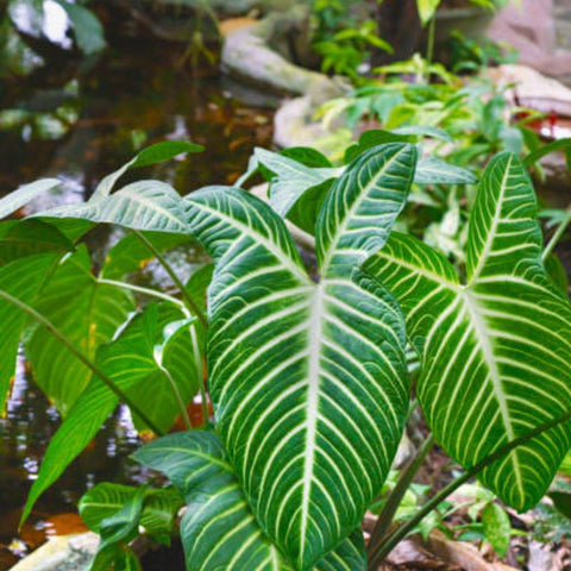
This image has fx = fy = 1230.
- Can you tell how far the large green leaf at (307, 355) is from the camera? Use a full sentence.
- The large green leaf at (307, 355) has a depth from the camera of 1.04 m.
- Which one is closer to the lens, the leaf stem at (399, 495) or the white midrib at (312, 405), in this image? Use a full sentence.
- Between the white midrib at (312, 405) and the leaf stem at (399, 495), the nearer to the camera turns out to be the white midrib.
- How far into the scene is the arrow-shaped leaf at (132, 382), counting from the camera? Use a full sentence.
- In this image, the depth of the arrow-shaped leaf at (132, 382) is roughly 1.26 m.
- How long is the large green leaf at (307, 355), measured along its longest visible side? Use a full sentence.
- Measured end to end, the large green leaf at (307, 355) is approximately 0.35 m.
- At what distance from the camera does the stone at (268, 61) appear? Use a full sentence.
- The range from the camera to the stone at (268, 61) is 4.17 m.
